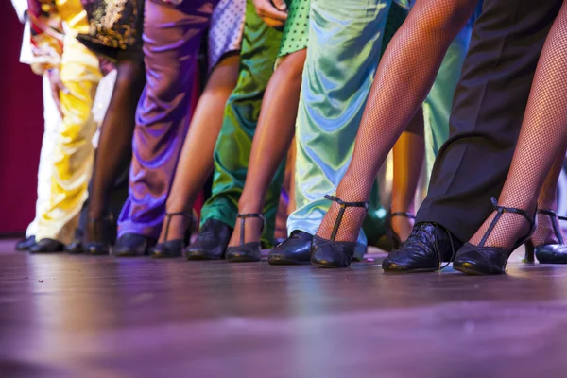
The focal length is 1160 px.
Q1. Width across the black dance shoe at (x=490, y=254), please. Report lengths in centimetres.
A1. Around 8.4 cm.

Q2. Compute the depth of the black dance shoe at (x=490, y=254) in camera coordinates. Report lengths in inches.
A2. Around 93.9 in.

